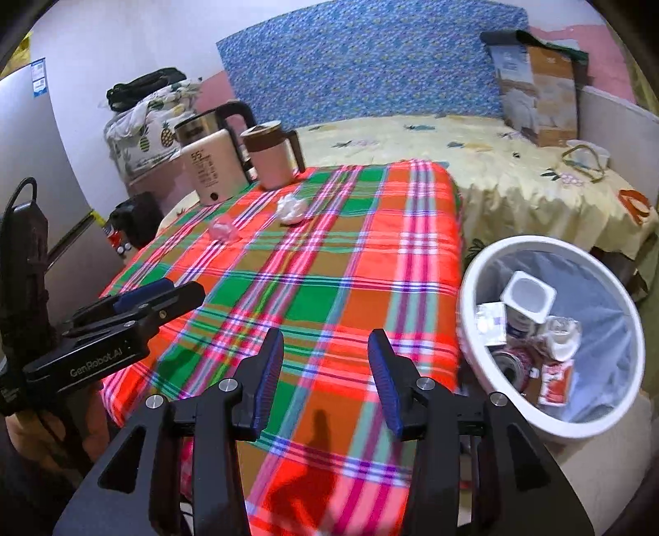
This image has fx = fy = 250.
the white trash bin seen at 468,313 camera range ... 7.4 inches.
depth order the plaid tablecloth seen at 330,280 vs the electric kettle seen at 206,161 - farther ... The electric kettle.
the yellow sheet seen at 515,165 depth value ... 21.7 inches.
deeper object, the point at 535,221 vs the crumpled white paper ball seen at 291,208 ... The point at 535,221.
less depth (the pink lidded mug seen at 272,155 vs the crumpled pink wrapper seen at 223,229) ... The crumpled pink wrapper.
